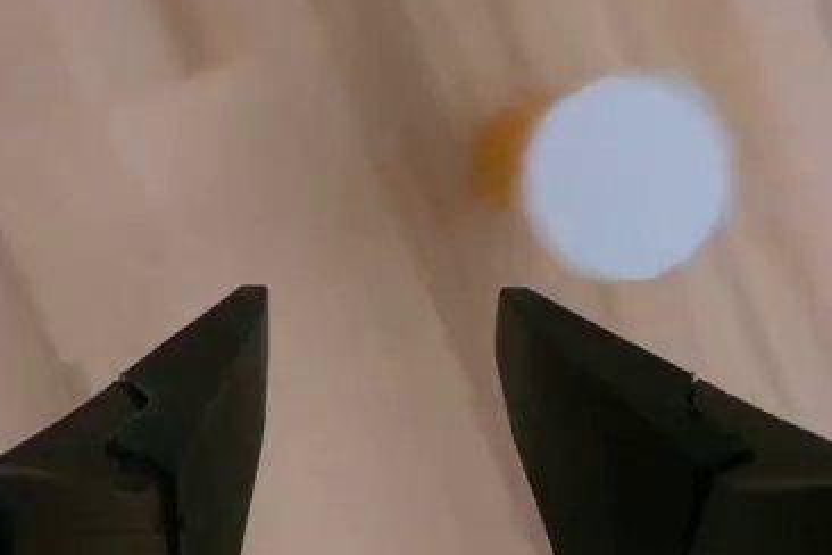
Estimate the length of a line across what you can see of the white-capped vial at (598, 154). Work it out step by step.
Actual size: about 4.4 cm
Edge pixels: (581, 87), (632, 279)
Size in the image = sqrt((632 - 581)^2 + (279 - 87)^2) = 199 px
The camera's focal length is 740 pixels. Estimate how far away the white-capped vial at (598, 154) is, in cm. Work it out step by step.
Distance = focal length * actual size / size in the image = 740 * 4.4 / 199 = 16.4 cm
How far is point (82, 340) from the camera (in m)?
0.228
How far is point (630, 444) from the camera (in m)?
0.070
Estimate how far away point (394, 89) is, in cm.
22.1
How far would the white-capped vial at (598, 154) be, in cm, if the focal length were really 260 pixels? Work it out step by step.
Distance = focal length * actual size / size in the image = 260 * 4.4 / 199 = 5.7 cm
